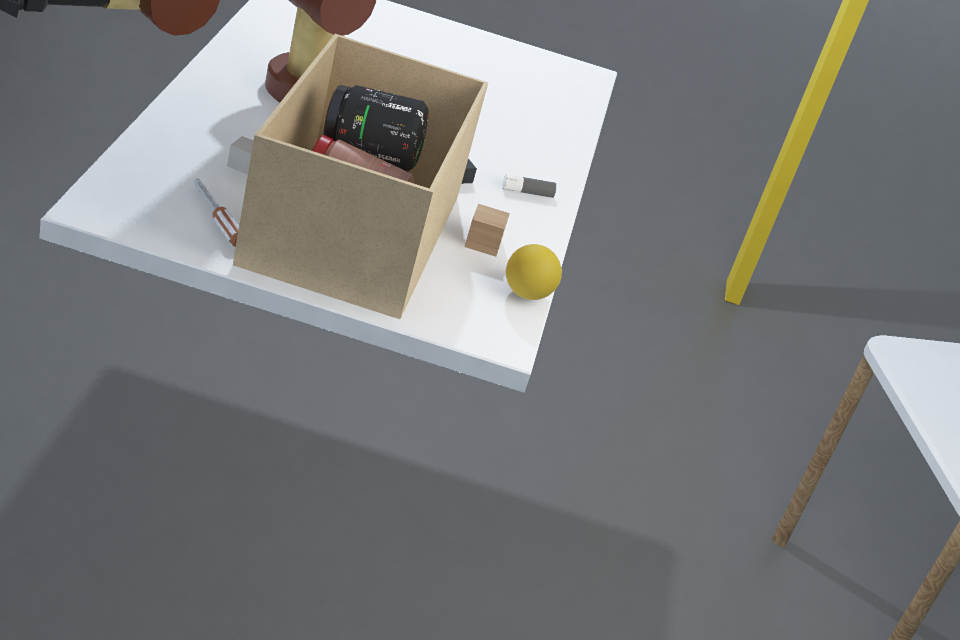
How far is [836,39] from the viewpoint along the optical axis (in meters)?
2.819

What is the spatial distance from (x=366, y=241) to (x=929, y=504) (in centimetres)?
164.6

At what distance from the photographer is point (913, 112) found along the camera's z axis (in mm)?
4370

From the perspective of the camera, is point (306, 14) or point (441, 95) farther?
point (306, 14)

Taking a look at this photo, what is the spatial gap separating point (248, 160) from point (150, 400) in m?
0.845

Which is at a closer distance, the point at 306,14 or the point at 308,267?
the point at 308,267

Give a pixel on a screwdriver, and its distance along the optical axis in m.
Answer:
[220, 214], 1.634 m

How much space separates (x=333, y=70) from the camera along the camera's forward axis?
1.765m

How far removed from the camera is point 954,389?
7.368 ft

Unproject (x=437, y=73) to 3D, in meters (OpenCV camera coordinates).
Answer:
(-0.052, -0.304, 1.738)

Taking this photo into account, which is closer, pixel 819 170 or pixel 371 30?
pixel 371 30

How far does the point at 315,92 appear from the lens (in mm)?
1713

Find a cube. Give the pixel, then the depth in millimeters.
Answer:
(240, 154), 1744 millimeters

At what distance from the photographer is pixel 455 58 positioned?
2.173 m

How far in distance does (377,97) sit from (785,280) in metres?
1.901

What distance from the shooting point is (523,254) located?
64.76 inches

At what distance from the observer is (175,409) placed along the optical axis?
245.9 centimetres

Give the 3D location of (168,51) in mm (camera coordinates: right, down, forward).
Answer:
(-779, -672, 3519)

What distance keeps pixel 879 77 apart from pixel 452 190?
10.424 feet
